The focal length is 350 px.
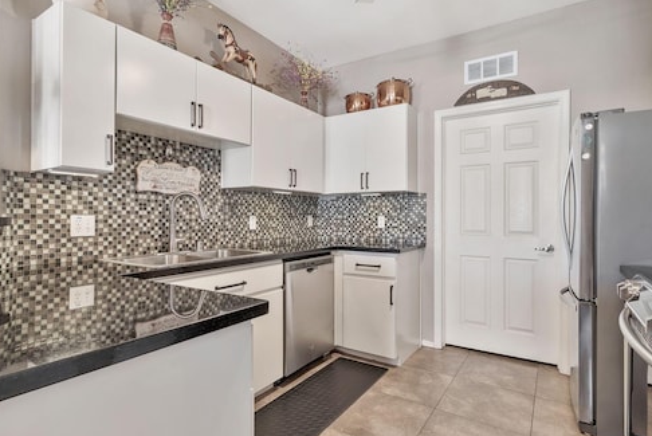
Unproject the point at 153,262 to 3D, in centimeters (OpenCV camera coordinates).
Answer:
(-102, 26, 212)

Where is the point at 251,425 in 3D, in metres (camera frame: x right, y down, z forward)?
(-0.21, 0.59, 0.99)

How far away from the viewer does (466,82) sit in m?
2.96

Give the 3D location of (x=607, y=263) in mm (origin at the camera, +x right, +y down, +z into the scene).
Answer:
(1416, 231, 1704)

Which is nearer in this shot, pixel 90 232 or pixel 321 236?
pixel 90 232

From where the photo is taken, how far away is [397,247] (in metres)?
2.81

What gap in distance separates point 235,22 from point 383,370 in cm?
298

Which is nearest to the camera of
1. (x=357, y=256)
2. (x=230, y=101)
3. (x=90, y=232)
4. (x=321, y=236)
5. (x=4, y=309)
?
(x=4, y=309)

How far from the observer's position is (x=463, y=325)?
3.01 metres

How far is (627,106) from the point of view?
2.36 metres

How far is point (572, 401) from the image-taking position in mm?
2080

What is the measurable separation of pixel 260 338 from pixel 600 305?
74.9 inches

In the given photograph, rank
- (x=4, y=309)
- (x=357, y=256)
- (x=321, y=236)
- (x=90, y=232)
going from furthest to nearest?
(x=321, y=236), (x=357, y=256), (x=90, y=232), (x=4, y=309)

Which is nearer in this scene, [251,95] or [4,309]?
[4,309]

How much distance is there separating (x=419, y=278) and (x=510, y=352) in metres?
0.93

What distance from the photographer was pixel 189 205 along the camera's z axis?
248 cm

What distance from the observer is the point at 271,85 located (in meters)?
3.21

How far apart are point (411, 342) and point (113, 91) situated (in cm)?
268

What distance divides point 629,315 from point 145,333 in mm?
1685

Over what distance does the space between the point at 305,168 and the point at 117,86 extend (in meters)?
1.55

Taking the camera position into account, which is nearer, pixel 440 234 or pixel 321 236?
pixel 440 234

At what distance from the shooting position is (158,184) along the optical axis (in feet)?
7.43

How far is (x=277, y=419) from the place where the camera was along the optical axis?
202 cm
